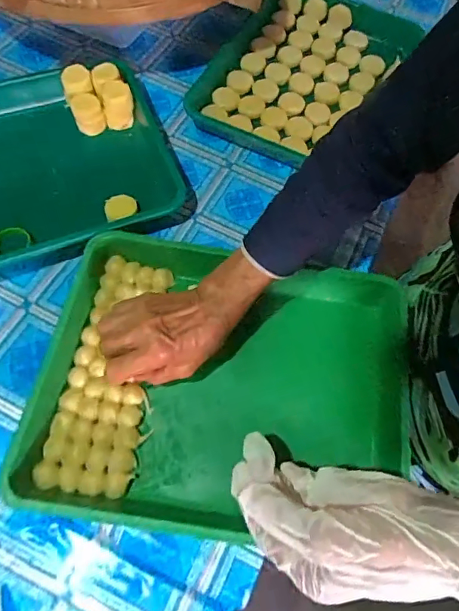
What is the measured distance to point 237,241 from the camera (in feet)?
1.938

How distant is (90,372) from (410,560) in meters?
0.336

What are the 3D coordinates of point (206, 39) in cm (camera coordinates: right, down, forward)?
(-3.6, -43.6, 71.5)

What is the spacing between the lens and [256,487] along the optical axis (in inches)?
15.89

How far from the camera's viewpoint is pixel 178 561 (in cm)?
48.6

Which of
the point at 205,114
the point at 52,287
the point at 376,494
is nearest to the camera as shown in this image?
the point at 376,494

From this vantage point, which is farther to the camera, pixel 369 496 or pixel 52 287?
pixel 52 287

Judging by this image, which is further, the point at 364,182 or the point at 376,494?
the point at 364,182

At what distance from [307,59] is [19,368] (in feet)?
1.904

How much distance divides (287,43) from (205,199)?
1.045 feet

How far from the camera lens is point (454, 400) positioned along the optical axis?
0.414 metres

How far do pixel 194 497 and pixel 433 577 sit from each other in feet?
0.779

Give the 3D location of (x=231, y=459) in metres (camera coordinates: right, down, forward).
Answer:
(0.006, 0.148, 0.512)

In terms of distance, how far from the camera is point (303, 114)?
0.649 meters

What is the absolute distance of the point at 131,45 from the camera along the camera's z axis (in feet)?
2.302

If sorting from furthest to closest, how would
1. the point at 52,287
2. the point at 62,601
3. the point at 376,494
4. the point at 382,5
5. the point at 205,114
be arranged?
the point at 382,5 → the point at 205,114 → the point at 52,287 → the point at 62,601 → the point at 376,494

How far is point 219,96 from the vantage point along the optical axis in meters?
0.650

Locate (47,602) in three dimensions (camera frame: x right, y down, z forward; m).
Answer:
(-0.160, 0.259, 0.500)

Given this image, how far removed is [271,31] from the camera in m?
0.702

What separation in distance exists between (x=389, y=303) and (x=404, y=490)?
0.236 m

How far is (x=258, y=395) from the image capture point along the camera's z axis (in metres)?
0.537

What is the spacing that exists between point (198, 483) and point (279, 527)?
15.0cm
